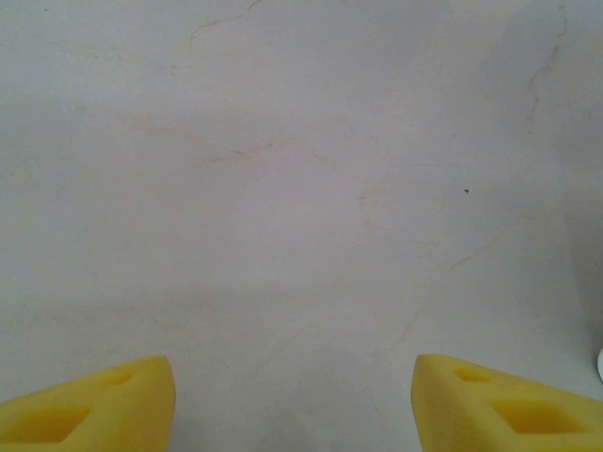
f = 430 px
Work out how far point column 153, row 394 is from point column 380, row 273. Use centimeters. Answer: Roughly 9.8 cm.
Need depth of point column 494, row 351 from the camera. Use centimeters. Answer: Roughly 15.9 cm.
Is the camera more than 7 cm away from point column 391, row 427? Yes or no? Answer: Yes.
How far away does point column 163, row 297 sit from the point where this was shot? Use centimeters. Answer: Roughly 13.2 cm.
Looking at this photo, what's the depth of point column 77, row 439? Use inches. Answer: Roughly 2.4 in.
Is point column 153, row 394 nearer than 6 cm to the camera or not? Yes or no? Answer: No.
